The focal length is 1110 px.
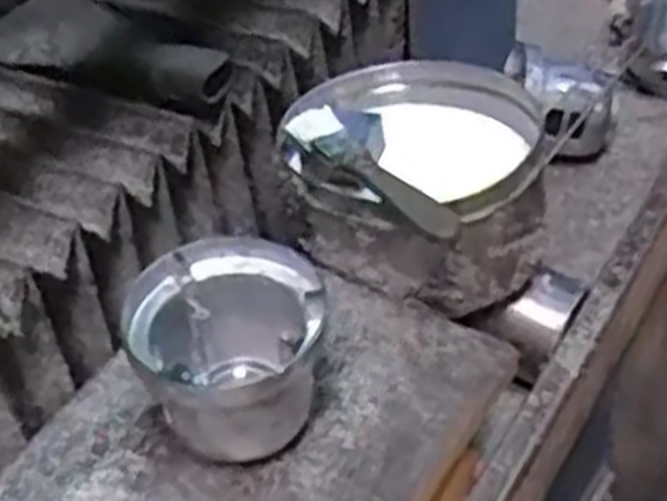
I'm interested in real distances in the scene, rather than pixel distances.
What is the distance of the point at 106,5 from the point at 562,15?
0.464 metres

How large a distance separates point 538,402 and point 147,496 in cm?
22.5

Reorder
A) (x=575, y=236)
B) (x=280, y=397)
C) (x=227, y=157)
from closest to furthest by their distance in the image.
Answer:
(x=280, y=397)
(x=227, y=157)
(x=575, y=236)

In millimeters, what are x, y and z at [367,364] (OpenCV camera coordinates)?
(17, 58, 578)

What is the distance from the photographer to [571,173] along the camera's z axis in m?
0.851

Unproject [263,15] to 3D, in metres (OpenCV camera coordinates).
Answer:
(-0.044, -0.146, 0.683)

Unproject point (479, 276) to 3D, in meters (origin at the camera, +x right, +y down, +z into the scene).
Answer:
(0.079, 0.014, 0.611)

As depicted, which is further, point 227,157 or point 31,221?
point 227,157

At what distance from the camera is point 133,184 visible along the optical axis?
587mm

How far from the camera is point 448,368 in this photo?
1.867 feet

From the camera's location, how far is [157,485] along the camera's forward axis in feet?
1.740

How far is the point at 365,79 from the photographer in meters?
0.690

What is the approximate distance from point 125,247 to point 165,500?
5.39 inches

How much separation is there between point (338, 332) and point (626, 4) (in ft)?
1.588

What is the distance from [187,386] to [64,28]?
1.000ft

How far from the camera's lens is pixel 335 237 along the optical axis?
610 millimetres

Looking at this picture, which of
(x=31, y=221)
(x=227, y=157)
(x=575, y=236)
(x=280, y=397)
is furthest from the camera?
(x=575, y=236)

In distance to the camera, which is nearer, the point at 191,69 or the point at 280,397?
the point at 280,397

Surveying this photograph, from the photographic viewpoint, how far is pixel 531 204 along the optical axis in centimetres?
61.8

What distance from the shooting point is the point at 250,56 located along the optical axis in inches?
25.02

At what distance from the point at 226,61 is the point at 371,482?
0.240 metres

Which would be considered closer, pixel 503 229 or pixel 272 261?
pixel 272 261

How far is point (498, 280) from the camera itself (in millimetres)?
618
